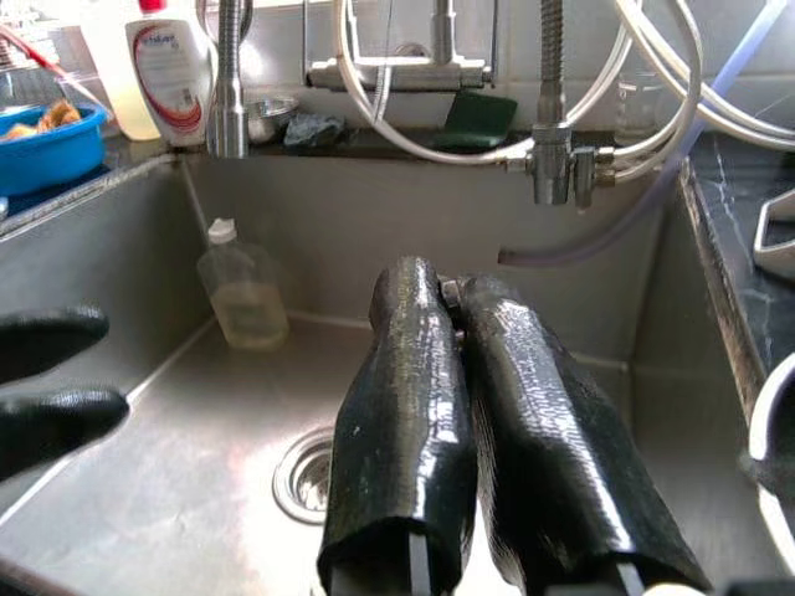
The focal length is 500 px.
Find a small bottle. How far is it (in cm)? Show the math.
Location: (236, 270)
Opposite edges: (210, 297), (272, 273)
Size in pixels = √((272 − 210)² + (297 − 273)²) = 66 px
Physical size ≈ 8.2 cm
Depth = focal length × physical size / size in pixels = 500 × 8.2 / 66 = 62.1 cm
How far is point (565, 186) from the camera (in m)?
0.33
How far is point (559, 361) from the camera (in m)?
0.07
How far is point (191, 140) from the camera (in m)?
0.57
